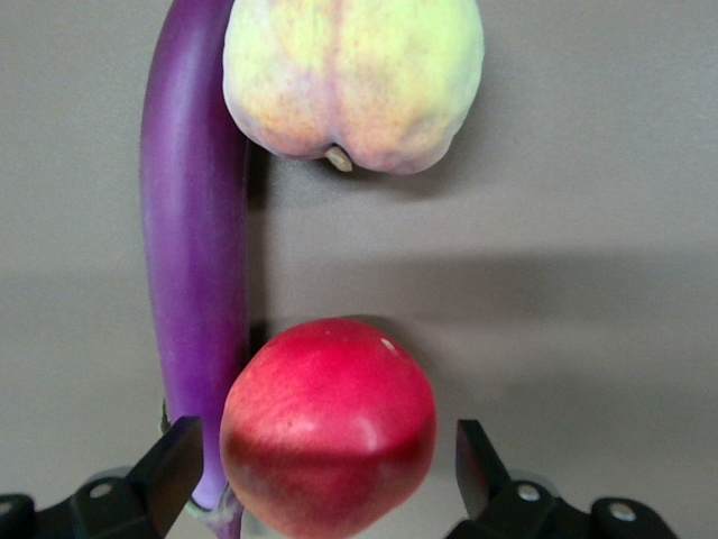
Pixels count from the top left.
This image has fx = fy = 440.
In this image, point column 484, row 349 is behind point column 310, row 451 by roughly 0.05 metres.
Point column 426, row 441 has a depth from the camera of 0.15 metres.
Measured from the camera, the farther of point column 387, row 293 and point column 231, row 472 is point column 387, row 293.
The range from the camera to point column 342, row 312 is 0.20 metres.
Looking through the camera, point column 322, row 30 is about 0.11 metres away.
